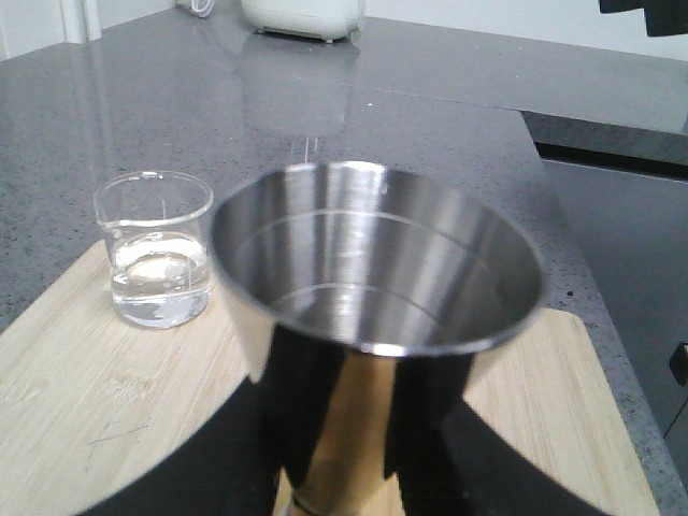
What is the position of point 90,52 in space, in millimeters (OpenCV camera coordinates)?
(-339, -246, 715)

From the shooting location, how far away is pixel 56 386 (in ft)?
0.72

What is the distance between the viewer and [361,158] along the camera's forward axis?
510 mm

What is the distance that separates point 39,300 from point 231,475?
0.24m

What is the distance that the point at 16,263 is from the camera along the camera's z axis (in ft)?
1.02

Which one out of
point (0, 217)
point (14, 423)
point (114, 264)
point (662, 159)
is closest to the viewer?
point (14, 423)

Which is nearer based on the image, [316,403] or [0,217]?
[316,403]

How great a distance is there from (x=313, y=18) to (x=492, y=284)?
0.90 m

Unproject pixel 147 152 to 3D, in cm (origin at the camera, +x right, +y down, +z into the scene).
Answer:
(-17.2, -7.4, 46.5)

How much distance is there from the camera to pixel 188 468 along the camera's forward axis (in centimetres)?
6.6

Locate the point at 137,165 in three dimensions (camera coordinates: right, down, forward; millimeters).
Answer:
(-172, -59, 442)

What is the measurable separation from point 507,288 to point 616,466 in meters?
0.18

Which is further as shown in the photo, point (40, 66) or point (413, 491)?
point (40, 66)

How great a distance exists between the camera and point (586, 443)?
0.730ft

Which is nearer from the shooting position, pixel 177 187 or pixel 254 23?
pixel 177 187

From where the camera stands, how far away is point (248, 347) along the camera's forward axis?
0.235 ft

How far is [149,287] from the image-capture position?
247 millimetres

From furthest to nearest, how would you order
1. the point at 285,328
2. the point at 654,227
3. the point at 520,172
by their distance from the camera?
the point at 654,227
the point at 520,172
the point at 285,328

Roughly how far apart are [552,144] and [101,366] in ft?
2.11

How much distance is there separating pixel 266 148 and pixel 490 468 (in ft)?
1.51

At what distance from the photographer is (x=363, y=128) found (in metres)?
0.58

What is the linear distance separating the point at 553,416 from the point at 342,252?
7.00 inches

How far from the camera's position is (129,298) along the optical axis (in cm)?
24.7
